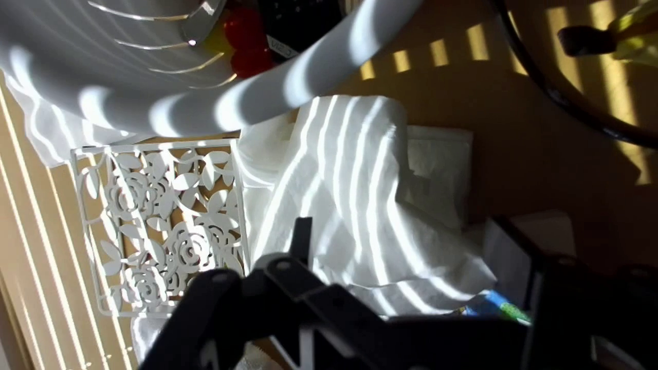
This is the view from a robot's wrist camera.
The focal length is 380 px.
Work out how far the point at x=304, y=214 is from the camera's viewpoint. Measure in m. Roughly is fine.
0.27 m.

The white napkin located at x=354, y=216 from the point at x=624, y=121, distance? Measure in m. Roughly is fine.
0.21 m.

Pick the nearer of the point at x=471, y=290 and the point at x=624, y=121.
The point at x=471, y=290.

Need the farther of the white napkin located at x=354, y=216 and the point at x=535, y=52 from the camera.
The point at x=535, y=52.

